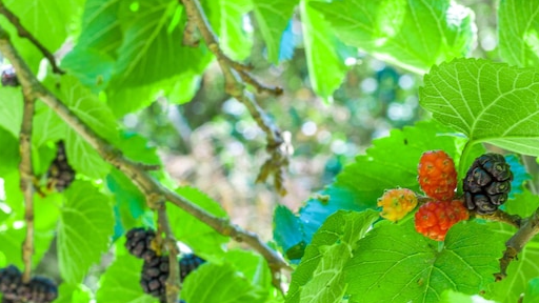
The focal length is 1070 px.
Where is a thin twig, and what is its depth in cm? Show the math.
Pixel: (26, 184)
Opposite edges: (24, 92), (26, 281)
Size in the image = √((26 - 24)² + (281 - 92)²) = 189 px
Real size ≈ 9.2 cm
Depth = focal length × real size / size in the image = 1070 × 9.2 / 189 = 52.1 cm
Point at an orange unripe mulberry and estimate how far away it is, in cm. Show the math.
Pixel: (439, 218)
Opposite edges: (416, 227), (465, 207)
Size in the image = √((465 - 416)² + (227 - 207)²) = 53 px
Real size ≈ 1.9 cm
Depth = focal length × real size / size in the image = 1070 × 1.9 / 53 = 38.4 cm
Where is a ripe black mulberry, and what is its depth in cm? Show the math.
Pixel: (487, 183)
Opposite edges: (477, 213), (498, 155)
Size in the image = √((498 - 477)² + (213 - 155)²) = 62 px
Real size ≈ 2.1 cm
Depth = focal length × real size / size in the image = 1070 × 2.1 / 62 = 36.2 cm
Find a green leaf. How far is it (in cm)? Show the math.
Pixel: (402, 26)
Opposite edges: (312, 5), (474, 37)
Size in the image = √((474 - 312)² + (37 - 5)²) = 165 px
Real size ≈ 7.1 cm
Depth = focal length × real size / size in the image = 1070 × 7.1 / 165 = 46.0 cm
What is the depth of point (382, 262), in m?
0.360
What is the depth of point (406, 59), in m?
0.466
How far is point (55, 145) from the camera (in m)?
0.555
